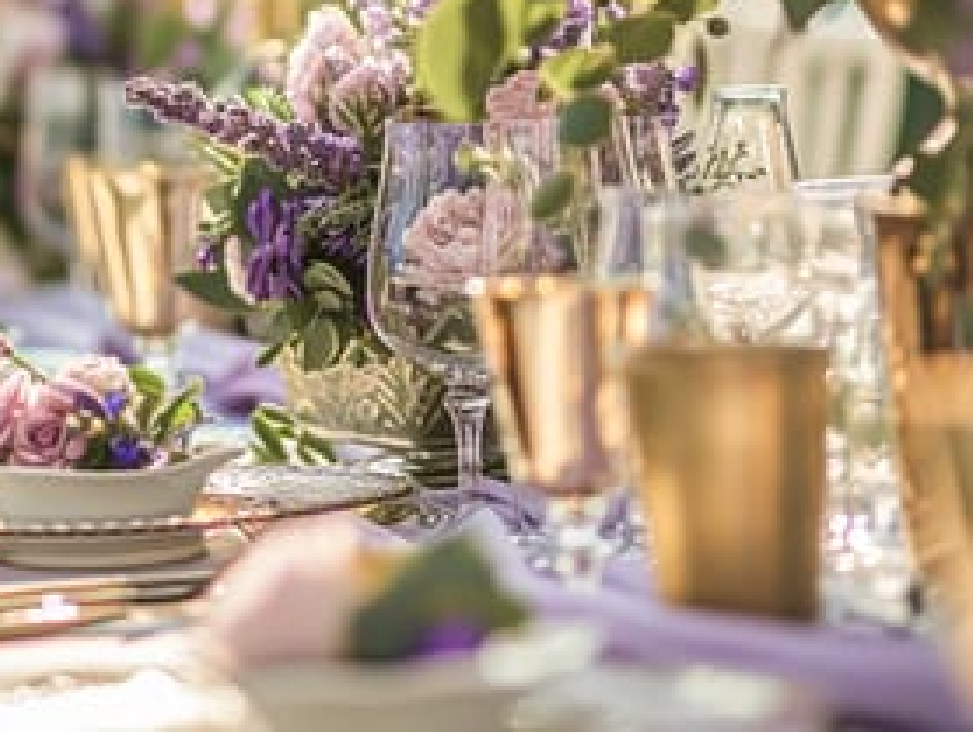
**Question:** How much does the gold goblet seen at column 565, row 397 measure along its longest side? Tell me briefly.
**Answer:** About 13 cm, I think.

**Question:** From the camera, how far is the gold rimmed plate seen at column 96, row 537? Tell me briefly.
**Answer:** Roughly 245 cm.

**Question:** Longest visible extent of the wine glass seen at column 435, row 267? Tell me briefly.
**Answer:** About 19 cm, I think.

**Question:** How far would I have to move to get from the gold cutlery seen at column 43, row 593 to the gold rimmed plate seen at column 96, row 537 in a straight line? Answer in a sentence.
**Answer:** My estimate is 9 cm.

